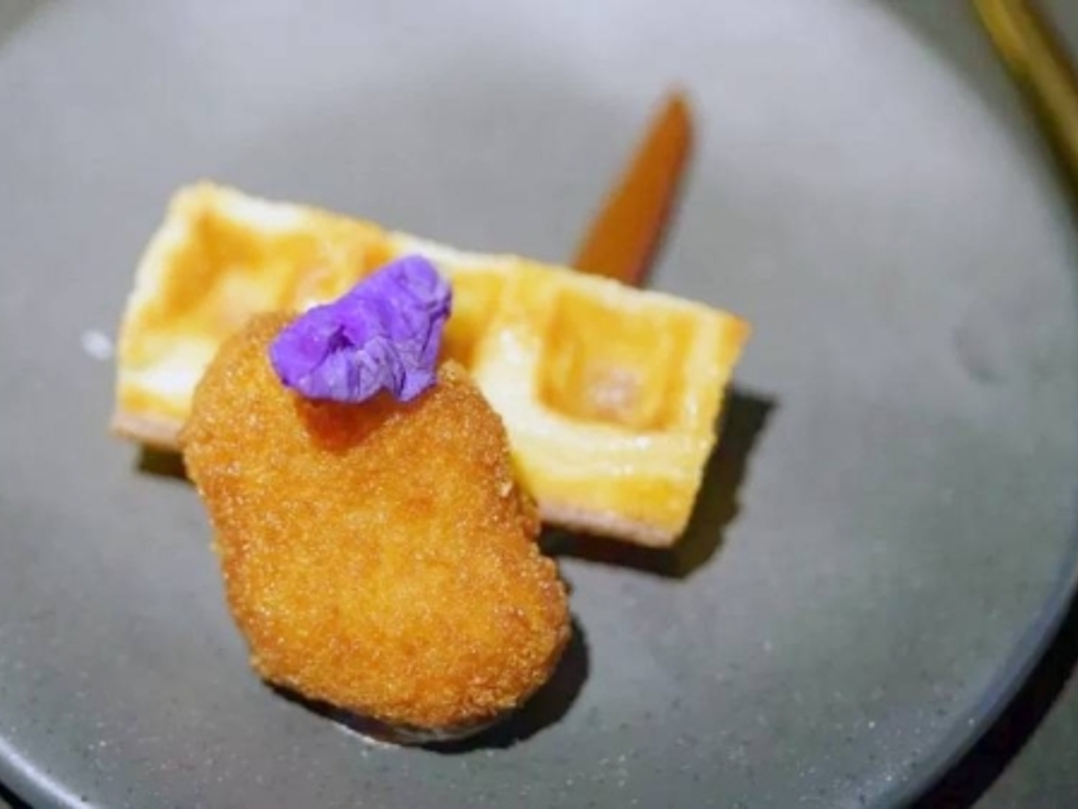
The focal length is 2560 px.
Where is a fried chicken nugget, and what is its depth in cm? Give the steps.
Position in the image: (373, 546)
Edges: (210, 368), (522, 699)
Span in pixels = √((522 - 210)² + (699 - 368)²) = 455 px
Physical span ≈ 6.0 cm
Depth = focal length × physical span / span in pixels = 2560 × 6.0 / 455 = 33.8 cm
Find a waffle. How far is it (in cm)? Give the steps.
Position in the image: (507, 327)
Edges: (138, 270), (714, 418)
Span in pixels = √((714 - 138)² + (418 - 270)²) = 595 px
Physical span ≈ 8.7 cm
Depth = focal length × physical span / span in pixels = 2560 × 8.7 / 595 = 37.4 cm
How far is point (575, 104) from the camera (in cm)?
42.1
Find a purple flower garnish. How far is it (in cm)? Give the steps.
Position in the image: (370, 337)
Edges: (284, 380), (452, 294)
Span in pixels = √((452 - 284)² + (380 - 294)²) = 189 px
Physical span ≈ 2.5 cm
Depth = focal length × physical span / span in pixels = 2560 × 2.5 / 189 = 33.9 cm
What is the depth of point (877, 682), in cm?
35.8
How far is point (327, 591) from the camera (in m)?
0.34
